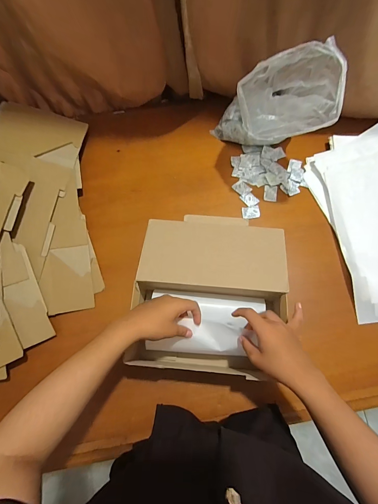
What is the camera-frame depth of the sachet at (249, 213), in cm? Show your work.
Edge pixels: (241, 214), (260, 211)
Physical span across the view ≈ 4.3 cm
Span in the image = √((260 − 241)² + (214 − 211)²) = 19 px
Focal length ≈ 260 px
Depth = focal length × physical span ÷ span in the image = 260 × 4.3 ÷ 19 = 58.8 cm
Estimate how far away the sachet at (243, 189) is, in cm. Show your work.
Edge pixels: (237, 181), (250, 193)
Physical span across the view ≈ 4.2 cm
Span in the image = √((250 − 237)² + (193 − 181)²) = 18 px
Depth = focal length × physical span ÷ span in the image = 260 × 4.2 ÷ 18 = 60.7 cm
